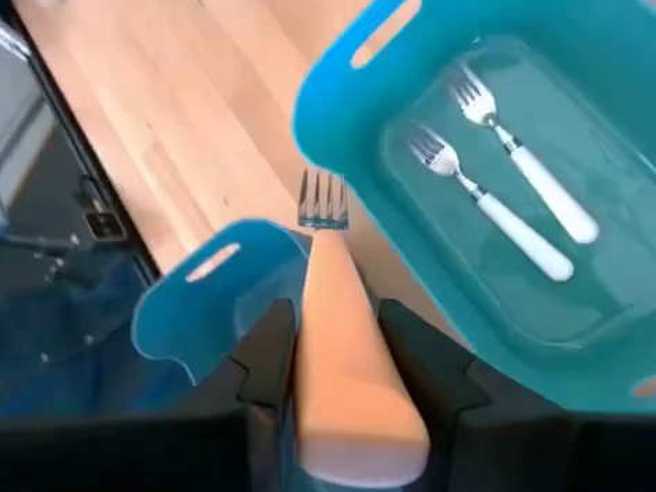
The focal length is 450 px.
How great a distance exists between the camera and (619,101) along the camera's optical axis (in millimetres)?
317

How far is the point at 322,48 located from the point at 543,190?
23.8 centimetres

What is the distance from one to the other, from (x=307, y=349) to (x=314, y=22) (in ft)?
1.396

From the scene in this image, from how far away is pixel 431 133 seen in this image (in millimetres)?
389

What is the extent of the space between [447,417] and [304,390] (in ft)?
0.070

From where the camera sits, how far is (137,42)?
54.6 centimetres

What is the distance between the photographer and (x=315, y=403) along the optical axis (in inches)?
2.63

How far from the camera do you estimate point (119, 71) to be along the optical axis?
1.844ft

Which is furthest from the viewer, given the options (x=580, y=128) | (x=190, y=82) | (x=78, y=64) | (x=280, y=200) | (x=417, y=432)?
(x=78, y=64)

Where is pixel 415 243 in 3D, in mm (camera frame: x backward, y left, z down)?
(-369, -70, -2)

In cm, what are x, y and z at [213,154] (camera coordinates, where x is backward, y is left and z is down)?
(-49.4, 12.7, -10.2)

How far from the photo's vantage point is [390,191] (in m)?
0.400

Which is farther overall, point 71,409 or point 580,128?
point 71,409

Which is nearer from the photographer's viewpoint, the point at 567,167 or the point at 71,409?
the point at 567,167

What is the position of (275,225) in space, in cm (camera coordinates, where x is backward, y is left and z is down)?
(-32.8, 3.9, -1.5)

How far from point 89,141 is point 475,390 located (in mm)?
649

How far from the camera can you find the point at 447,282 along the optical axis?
1.216ft

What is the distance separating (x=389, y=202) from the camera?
0.378 meters

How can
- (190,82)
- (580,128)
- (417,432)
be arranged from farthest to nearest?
(190,82) > (580,128) > (417,432)

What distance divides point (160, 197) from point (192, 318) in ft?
0.622

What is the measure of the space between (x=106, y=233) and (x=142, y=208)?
5.8 cm

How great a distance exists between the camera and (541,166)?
350 millimetres

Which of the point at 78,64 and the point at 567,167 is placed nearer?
the point at 567,167
